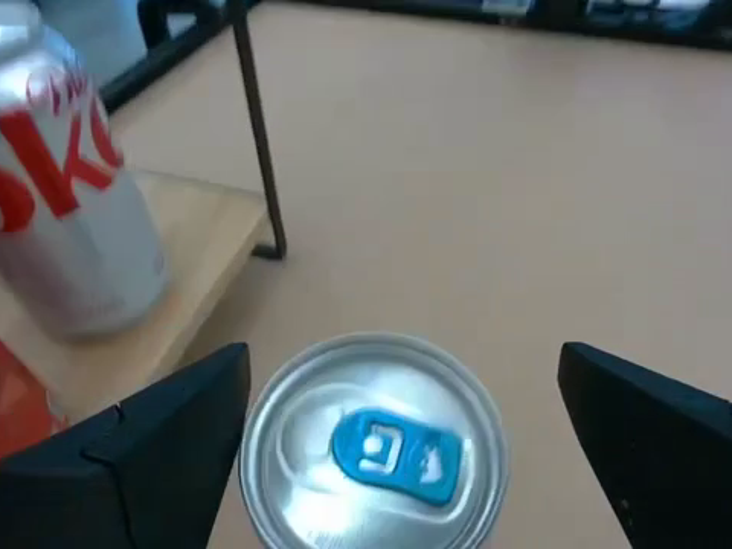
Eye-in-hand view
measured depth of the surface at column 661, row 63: 53.9 cm
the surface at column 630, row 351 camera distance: 28.3 cm
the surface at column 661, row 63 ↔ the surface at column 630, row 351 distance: 41.2 cm
